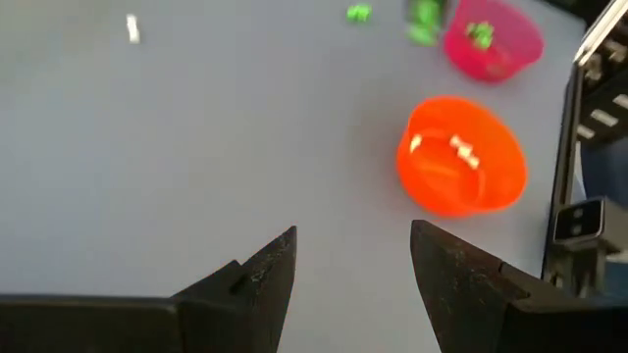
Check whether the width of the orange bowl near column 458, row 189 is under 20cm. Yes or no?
yes
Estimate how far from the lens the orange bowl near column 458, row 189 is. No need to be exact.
The depth is 32cm.
